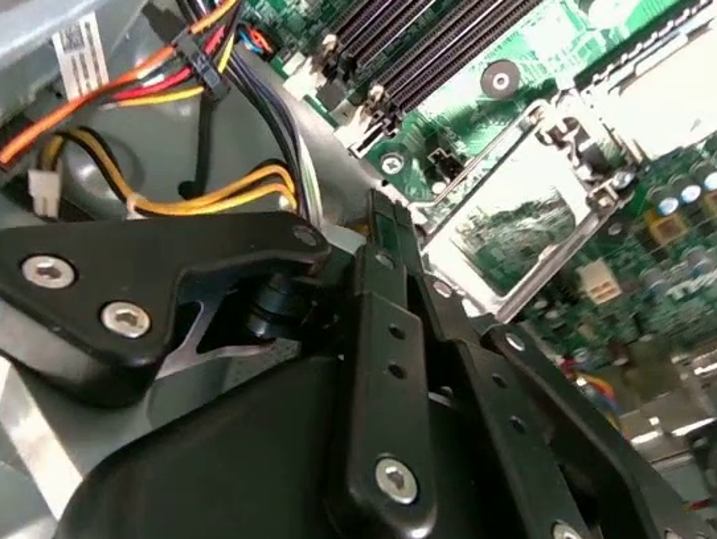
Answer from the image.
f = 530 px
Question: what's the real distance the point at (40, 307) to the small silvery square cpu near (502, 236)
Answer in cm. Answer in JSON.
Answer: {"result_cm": 16.8}

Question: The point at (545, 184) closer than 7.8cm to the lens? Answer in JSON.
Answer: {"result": false}

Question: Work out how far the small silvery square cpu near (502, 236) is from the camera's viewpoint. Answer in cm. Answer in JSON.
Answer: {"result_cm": 20.3}

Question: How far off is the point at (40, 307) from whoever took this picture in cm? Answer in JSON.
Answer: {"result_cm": 6.6}

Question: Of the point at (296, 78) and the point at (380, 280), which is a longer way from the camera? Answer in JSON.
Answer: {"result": "point at (296, 78)"}

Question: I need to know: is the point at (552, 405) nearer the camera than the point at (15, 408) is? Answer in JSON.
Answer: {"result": false}

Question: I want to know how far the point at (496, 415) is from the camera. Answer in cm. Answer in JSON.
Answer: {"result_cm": 8.8}

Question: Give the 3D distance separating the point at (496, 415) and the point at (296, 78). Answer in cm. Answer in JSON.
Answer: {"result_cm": 10.5}

